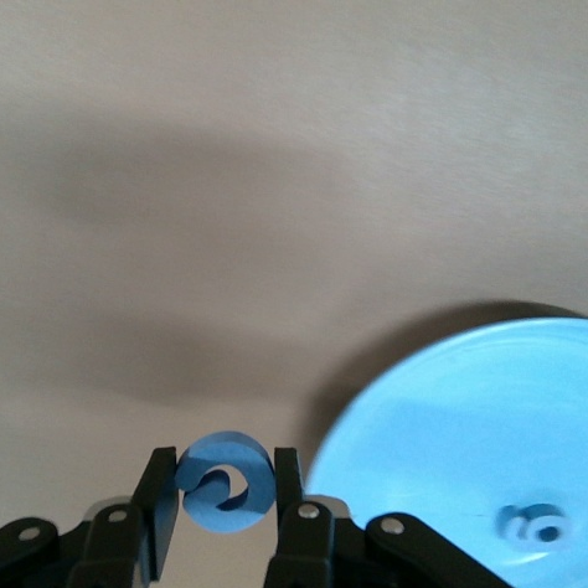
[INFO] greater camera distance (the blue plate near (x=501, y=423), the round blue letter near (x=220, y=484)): the blue plate
